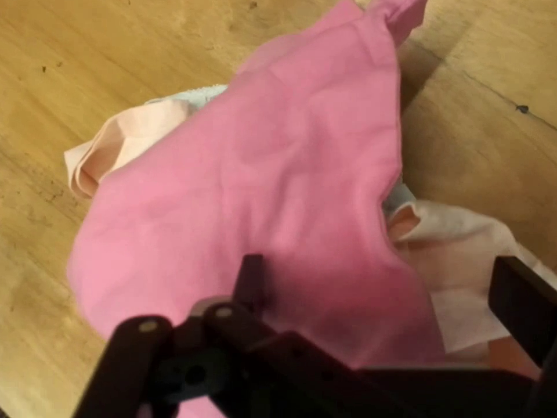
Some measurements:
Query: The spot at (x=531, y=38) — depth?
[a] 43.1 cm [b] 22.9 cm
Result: b
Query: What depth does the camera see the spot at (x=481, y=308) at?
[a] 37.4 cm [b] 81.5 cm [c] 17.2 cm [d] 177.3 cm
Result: c
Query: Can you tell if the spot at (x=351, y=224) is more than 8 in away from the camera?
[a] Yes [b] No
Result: b
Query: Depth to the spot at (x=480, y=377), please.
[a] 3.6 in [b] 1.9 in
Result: a
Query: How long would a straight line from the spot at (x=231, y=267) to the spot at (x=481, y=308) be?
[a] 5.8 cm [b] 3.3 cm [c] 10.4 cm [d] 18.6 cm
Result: c
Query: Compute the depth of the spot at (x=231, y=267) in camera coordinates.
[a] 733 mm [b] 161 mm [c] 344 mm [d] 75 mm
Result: b
